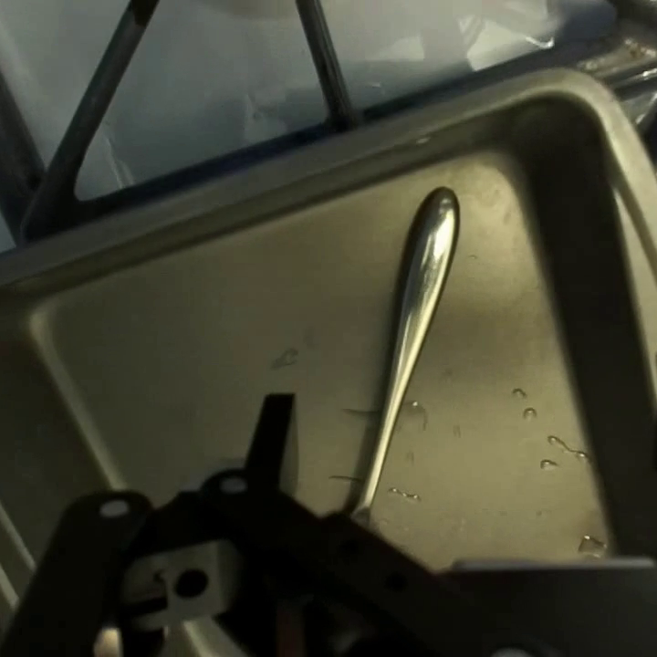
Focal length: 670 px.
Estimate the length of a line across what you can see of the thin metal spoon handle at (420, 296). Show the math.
Actual size ≈ 12.1 cm
Opposite edges: (374, 496), (445, 188)
Apparent size = √((445 - 374)² + (496 - 188)²) = 316 px
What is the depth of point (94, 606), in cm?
8.6
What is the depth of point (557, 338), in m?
0.24
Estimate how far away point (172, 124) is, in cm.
27.2
